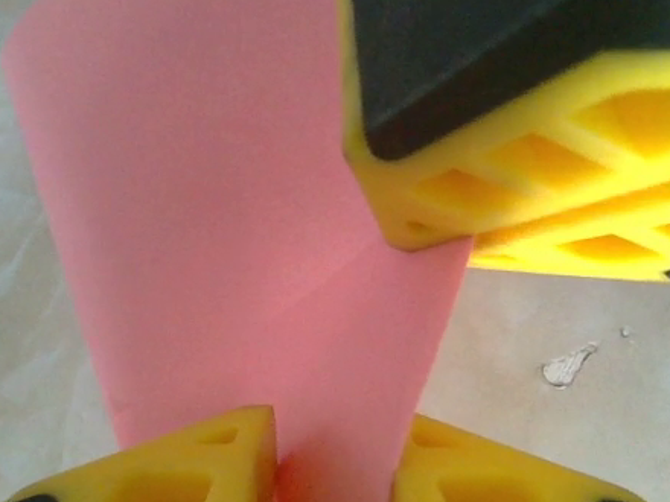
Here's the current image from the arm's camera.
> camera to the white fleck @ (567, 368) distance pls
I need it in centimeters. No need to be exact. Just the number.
12
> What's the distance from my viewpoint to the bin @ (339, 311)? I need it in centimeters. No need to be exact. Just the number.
not in this picture
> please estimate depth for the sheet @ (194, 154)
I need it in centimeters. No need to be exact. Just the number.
14
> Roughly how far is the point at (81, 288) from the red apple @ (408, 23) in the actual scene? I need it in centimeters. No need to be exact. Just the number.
not in this picture
